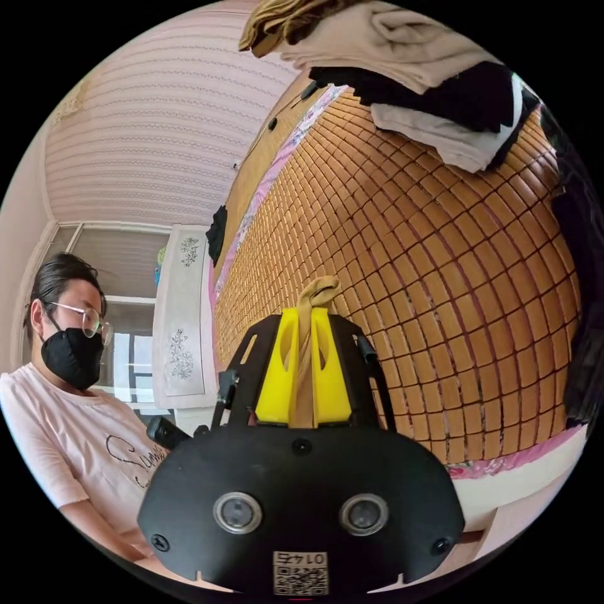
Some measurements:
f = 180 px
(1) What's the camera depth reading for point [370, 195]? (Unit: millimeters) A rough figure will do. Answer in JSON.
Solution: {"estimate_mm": 258}
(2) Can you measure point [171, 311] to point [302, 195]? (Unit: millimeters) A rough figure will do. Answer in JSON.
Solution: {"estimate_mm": 1586}
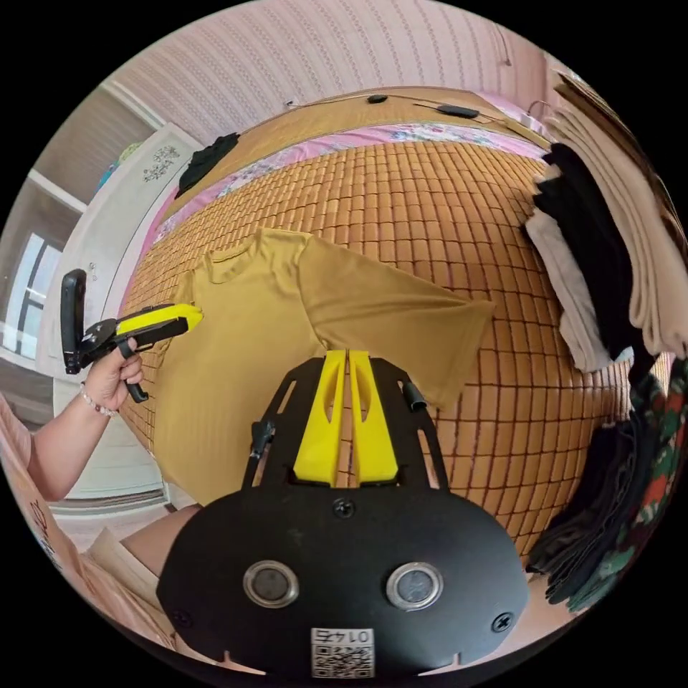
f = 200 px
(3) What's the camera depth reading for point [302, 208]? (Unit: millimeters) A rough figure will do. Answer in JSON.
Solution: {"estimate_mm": 357}
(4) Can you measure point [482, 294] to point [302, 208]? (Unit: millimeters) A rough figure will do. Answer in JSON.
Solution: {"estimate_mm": 376}
